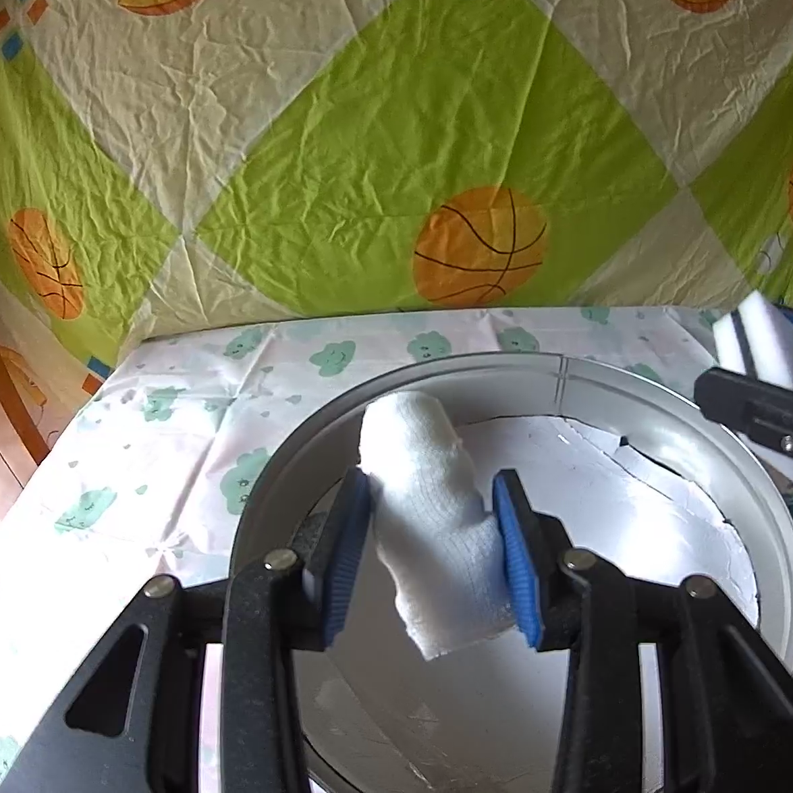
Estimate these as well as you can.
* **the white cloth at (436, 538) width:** 1.2 in.
